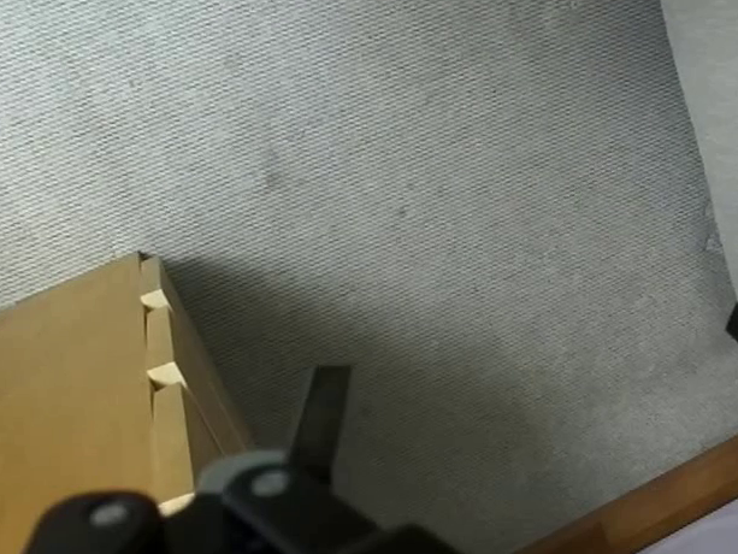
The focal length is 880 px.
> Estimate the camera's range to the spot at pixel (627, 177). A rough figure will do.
129 centimeters
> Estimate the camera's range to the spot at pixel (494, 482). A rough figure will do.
133 centimeters
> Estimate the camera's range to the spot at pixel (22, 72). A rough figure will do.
107 centimeters
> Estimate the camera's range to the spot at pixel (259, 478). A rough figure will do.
12 centimeters
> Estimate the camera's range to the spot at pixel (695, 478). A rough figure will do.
142 centimeters
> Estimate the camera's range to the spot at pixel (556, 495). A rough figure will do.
137 centimeters
